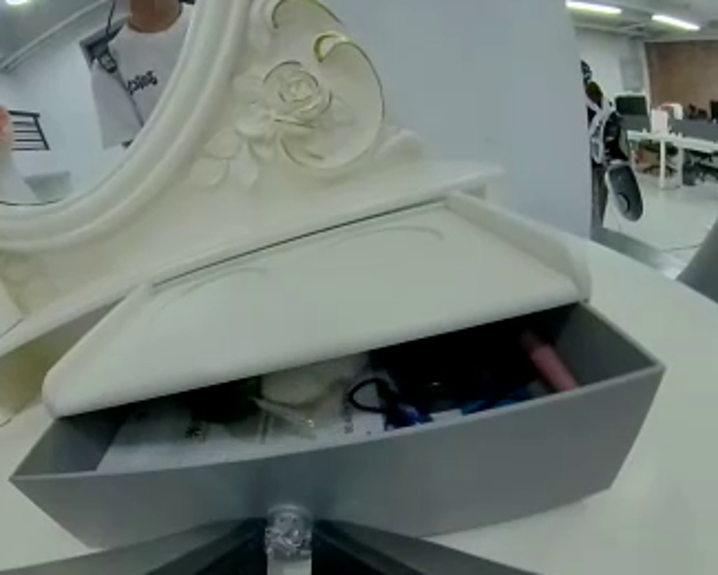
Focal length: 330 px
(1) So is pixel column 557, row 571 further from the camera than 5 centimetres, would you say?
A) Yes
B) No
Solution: A
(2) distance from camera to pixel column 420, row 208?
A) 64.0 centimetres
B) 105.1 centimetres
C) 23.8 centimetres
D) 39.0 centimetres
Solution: C
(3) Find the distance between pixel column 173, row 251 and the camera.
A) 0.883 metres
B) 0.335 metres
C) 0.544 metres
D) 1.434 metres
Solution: B
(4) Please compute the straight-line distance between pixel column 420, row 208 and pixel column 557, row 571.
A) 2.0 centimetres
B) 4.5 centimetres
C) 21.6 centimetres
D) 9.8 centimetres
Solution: C
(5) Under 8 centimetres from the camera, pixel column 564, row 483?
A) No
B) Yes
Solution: A
